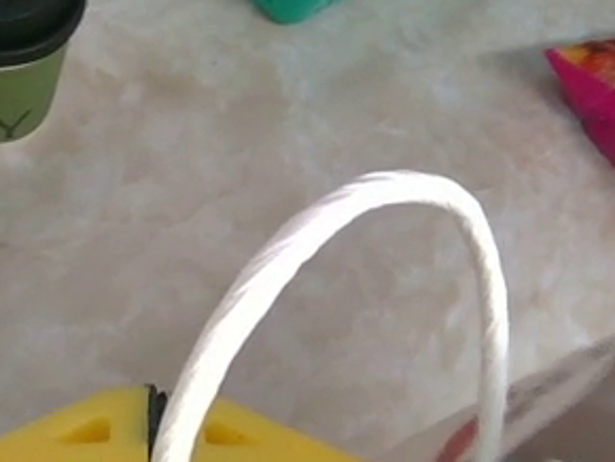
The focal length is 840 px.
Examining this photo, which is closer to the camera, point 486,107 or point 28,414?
point 28,414

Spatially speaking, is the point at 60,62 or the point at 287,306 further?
the point at 287,306

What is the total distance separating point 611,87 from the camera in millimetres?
539

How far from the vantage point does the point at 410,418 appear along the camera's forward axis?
1.474 ft

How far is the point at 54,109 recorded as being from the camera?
45.8 centimetres

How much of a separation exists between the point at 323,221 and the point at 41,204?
0.380m

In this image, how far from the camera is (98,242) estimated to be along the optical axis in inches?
17.08

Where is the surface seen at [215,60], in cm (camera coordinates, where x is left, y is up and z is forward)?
(5.6, 10.5, 50.7)

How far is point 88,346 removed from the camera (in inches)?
16.13

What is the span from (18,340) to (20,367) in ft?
0.045

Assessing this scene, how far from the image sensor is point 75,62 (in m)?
0.475

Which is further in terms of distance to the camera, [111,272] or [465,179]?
[465,179]

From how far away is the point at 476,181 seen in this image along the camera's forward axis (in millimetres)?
528

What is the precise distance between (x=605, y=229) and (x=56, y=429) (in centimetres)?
50.1

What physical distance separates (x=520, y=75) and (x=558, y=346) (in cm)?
18.4

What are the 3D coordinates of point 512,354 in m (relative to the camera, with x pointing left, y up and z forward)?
(-0.107, -0.065, 0.485)

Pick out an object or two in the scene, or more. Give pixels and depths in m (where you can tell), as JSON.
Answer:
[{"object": "counter", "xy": [336, 100], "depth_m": 0.522}, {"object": "bag handle", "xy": [391, 189]}]

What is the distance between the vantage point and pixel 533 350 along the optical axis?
0.491m
